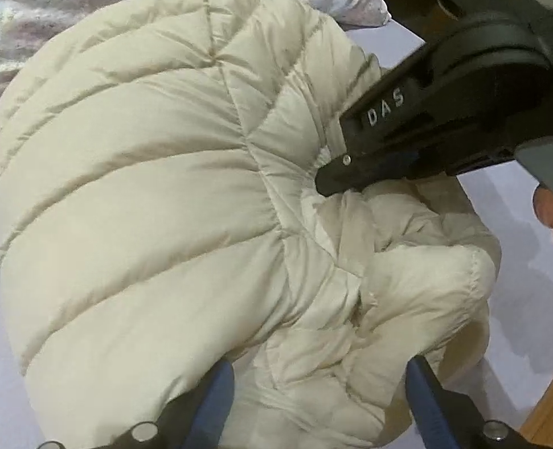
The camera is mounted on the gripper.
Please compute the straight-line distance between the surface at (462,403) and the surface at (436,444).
About 1.4cm, straight-line.
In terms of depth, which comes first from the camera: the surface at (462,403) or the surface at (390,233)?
The surface at (462,403) is nearer the lens.
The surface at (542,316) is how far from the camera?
Maybe 23.9cm.
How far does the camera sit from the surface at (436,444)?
I'd estimate 7.2cm.
